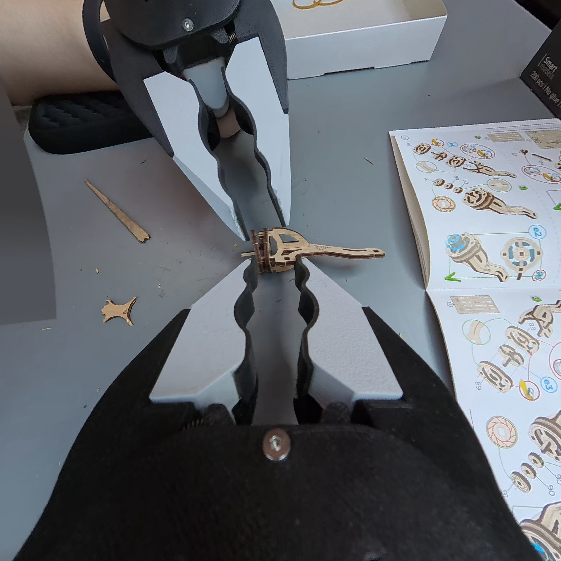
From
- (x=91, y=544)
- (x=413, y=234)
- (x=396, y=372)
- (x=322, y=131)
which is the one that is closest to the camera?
(x=91, y=544)

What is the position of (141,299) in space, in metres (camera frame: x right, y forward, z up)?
(-0.105, 0.178, -0.014)

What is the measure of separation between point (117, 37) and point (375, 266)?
202 mm

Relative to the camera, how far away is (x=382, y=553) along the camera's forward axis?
0.037m

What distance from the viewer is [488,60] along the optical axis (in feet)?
0.782

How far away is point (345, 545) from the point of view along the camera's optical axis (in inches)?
1.50

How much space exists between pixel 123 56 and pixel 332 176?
154mm

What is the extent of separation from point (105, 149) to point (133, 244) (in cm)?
12.8

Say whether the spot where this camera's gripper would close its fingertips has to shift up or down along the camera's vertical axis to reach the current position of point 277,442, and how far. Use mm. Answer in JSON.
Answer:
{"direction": "down", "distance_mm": 49}

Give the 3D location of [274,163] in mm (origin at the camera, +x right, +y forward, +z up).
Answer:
(-3, 143, 71)

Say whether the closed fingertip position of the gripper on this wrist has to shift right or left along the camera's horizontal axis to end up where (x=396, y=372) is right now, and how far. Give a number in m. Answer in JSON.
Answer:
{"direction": "right", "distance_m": 0.036}

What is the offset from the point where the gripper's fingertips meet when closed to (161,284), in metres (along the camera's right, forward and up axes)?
(-0.090, 0.028, -0.016)

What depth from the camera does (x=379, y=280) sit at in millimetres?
166

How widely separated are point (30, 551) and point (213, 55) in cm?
20.9

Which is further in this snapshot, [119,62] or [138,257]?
[138,257]

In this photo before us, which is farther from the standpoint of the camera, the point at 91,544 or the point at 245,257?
the point at 245,257

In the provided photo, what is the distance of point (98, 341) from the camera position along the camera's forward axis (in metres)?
0.169

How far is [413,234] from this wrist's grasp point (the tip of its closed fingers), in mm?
106

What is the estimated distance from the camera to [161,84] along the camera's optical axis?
131 mm

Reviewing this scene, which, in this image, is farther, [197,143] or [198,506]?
[197,143]

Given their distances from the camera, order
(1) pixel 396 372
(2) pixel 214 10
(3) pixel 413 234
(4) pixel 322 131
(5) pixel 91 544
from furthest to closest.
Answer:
(4) pixel 322 131 > (3) pixel 413 234 > (2) pixel 214 10 > (1) pixel 396 372 > (5) pixel 91 544

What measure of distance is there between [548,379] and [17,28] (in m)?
0.474

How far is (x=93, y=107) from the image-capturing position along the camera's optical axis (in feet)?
0.783

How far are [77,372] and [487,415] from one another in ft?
0.834

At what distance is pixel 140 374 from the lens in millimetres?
69

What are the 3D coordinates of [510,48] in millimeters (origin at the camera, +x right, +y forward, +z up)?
(237, 242, 238)

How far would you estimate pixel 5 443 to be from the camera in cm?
14.9
